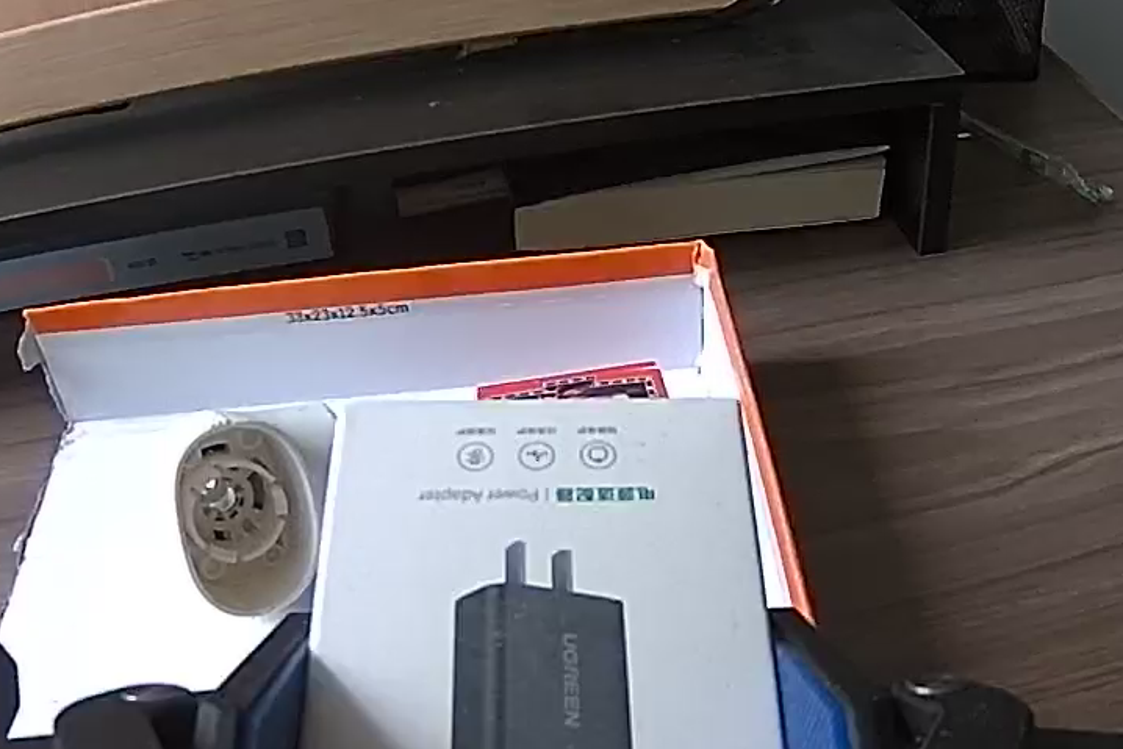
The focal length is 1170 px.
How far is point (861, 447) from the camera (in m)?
0.35
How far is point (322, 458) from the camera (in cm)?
30.7
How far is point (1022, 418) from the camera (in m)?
0.36
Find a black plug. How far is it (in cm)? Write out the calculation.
Location: (541, 670)
Edges: (453, 665), (626, 668)
Size in pixels = sqrt((626 - 453)^2 + (668 - 665)^2) = 173 px
True size ≈ 1.9 cm
Depth = focal length * true size / size in pixels = 1170 * 1.9 / 173 = 12.8 cm
